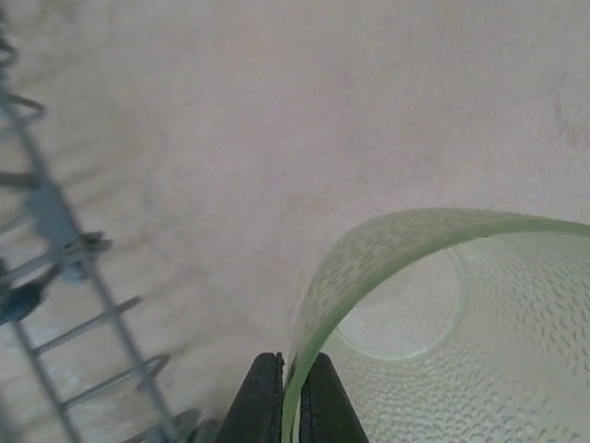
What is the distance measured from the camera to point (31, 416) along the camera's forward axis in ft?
0.890

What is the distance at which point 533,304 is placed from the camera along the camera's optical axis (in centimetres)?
15.1

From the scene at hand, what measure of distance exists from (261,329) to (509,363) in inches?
5.60

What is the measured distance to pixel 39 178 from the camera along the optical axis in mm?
187

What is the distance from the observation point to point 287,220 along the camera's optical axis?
0.268 metres

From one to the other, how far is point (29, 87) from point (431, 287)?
0.769 feet

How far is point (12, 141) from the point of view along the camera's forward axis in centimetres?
26.6

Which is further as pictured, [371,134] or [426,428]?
[371,134]

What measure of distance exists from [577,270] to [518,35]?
0.175 metres

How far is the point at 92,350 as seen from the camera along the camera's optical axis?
0.270 m

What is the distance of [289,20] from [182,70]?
6.3 cm

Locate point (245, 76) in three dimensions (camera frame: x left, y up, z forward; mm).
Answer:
(26, 77, 268)

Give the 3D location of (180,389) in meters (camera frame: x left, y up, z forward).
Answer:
(0.061, -0.089, 0.270)

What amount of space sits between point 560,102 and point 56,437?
32.1cm

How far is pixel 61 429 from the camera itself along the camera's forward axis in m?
0.271

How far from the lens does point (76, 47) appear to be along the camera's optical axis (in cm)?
26.9

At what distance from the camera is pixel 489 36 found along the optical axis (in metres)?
0.265

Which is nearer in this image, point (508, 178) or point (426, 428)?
point (426, 428)

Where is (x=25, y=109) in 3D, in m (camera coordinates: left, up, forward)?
(0.146, 0.061, 0.269)

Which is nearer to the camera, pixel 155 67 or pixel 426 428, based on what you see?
pixel 426 428

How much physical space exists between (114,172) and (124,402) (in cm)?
12.3
